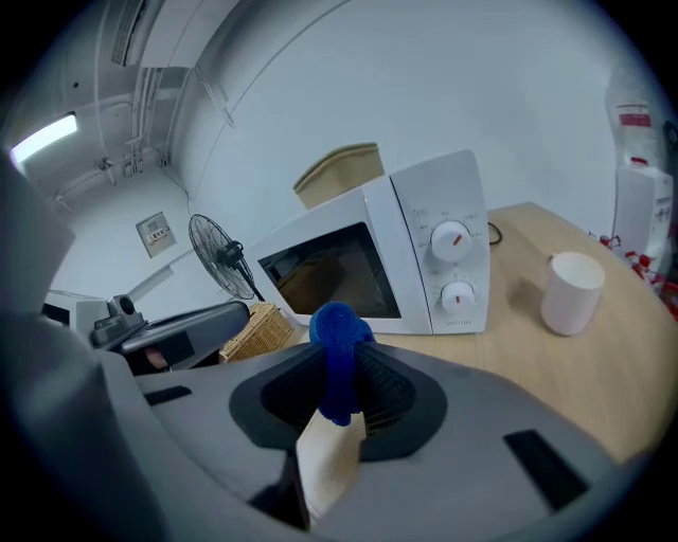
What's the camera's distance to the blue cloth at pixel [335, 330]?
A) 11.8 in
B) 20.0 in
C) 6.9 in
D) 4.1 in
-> D)
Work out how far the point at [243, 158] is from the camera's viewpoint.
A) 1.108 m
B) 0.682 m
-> A)
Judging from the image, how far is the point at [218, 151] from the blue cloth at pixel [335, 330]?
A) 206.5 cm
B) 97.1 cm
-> A)
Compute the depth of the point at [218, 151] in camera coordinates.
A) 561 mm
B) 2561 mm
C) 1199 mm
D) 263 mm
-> C)
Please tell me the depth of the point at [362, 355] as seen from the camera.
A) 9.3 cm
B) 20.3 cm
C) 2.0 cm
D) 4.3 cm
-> A)
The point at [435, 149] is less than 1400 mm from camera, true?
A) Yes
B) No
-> A)
